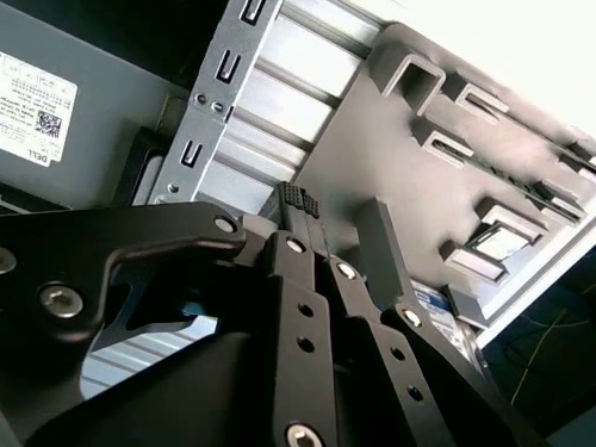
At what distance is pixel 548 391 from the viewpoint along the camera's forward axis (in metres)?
1.721

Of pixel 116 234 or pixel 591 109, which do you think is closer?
pixel 116 234

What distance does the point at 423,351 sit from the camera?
11.3cm

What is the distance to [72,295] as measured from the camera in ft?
0.235

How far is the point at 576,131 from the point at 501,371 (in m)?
1.507

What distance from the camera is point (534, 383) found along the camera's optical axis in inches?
66.78

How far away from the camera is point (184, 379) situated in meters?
0.073

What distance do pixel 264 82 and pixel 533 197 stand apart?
0.217 meters

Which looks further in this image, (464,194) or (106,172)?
(464,194)

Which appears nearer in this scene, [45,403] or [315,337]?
[45,403]

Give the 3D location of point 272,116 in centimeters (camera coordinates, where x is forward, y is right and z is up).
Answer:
(35.8, -2.0, 8.0)

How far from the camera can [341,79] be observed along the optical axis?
0.345 metres

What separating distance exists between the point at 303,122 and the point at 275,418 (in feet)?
1.027

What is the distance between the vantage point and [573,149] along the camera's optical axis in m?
0.367

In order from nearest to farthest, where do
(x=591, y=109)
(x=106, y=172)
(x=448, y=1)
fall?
(x=106, y=172) < (x=448, y=1) < (x=591, y=109)

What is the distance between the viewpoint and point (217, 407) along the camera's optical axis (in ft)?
0.234

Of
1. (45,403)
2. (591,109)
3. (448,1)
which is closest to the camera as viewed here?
(45,403)

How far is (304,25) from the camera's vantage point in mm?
326

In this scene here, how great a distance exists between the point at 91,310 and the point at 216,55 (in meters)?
0.121

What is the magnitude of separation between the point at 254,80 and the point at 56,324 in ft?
0.992

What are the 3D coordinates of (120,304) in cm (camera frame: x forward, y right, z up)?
(9.2, -3.6, -1.6)

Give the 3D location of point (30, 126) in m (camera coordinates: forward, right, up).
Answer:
(0.195, -0.115, 0.041)

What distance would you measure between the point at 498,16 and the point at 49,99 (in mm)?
286
